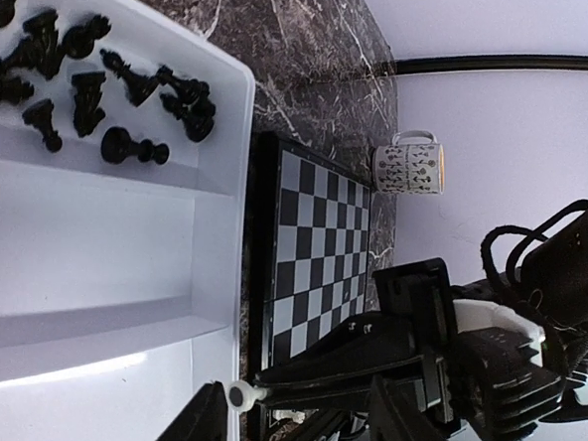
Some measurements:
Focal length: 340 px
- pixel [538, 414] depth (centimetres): 7
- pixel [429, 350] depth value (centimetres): 15
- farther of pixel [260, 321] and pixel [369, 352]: pixel [260, 321]
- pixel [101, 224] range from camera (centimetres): 16
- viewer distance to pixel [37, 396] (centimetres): 12
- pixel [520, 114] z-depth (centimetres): 70
